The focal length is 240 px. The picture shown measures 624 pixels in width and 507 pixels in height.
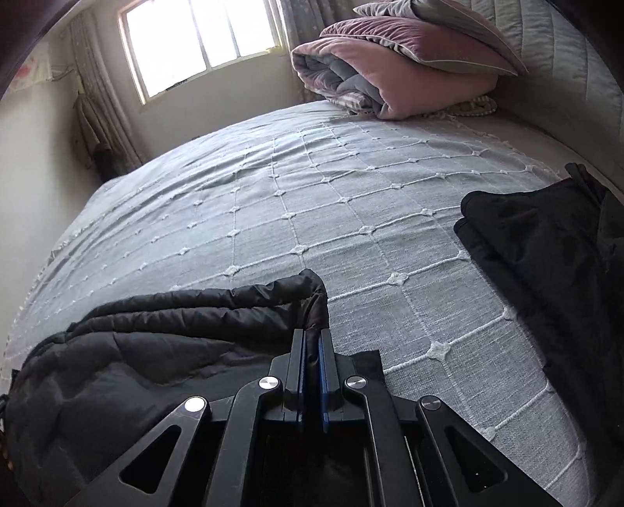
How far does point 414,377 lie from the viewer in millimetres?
135

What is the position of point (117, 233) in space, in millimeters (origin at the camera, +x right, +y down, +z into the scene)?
(-461, -94, 417)

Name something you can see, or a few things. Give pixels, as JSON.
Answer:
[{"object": "window", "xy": [203, 39]}]

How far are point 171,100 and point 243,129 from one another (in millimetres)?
1659

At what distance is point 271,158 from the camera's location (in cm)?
45.2

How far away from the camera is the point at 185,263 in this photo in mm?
268

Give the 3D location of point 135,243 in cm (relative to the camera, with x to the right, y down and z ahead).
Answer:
(-33.4, -5.6, 35.3)

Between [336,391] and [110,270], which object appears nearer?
[336,391]

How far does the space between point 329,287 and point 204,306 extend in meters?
0.104

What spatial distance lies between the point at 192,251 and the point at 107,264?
24.6 cm

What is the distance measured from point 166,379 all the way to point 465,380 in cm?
22.1

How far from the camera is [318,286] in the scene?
166 millimetres

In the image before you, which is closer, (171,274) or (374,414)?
(374,414)

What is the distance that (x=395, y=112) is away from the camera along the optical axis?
49.5cm

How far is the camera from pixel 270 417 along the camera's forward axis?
6.5cm

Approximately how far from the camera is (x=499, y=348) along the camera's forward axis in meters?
0.129

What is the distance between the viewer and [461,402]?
114mm

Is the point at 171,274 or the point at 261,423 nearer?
the point at 261,423
